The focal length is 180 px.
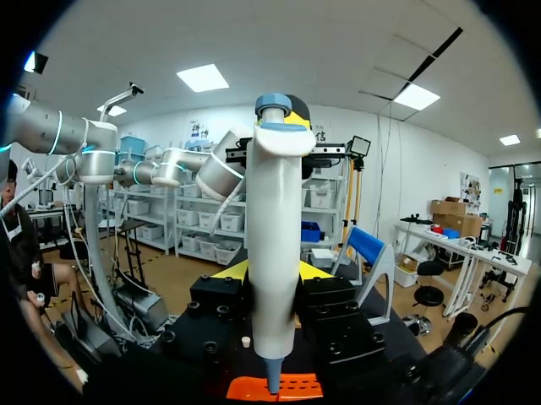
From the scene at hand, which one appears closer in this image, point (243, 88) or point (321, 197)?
point (321, 197)

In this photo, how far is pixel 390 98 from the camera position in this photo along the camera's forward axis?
193.0cm

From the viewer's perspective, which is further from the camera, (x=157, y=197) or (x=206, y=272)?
(x=157, y=197)

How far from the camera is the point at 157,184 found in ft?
2.28

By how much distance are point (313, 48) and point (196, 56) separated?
52.12 inches

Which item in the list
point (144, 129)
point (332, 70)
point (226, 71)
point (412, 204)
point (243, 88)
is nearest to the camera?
point (332, 70)

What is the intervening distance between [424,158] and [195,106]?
4.50 metres

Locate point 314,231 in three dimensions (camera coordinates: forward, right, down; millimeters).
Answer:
(2096, 484, 417)

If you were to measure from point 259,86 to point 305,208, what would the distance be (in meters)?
1.87

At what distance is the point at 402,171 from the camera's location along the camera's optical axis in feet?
8.29

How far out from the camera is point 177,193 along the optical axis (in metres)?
2.41

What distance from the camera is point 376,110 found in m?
2.41

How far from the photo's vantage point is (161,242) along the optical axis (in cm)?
256.9

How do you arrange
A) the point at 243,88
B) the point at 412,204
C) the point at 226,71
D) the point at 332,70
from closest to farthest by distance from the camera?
the point at 332,70 < the point at 226,71 < the point at 243,88 < the point at 412,204

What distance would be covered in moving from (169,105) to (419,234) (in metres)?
4.52

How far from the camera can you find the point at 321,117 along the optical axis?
2655 millimetres

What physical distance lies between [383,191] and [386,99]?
151.9 cm

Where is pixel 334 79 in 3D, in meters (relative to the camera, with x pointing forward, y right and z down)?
(1.874, 0.791, -1.544)

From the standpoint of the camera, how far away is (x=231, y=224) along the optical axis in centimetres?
233.4

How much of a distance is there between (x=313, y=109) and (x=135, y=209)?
3581 mm

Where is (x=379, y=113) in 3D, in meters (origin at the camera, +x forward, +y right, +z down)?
(2.482, 1.863, -1.475)

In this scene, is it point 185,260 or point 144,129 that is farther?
point 144,129

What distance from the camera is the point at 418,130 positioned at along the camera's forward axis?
2.44 metres
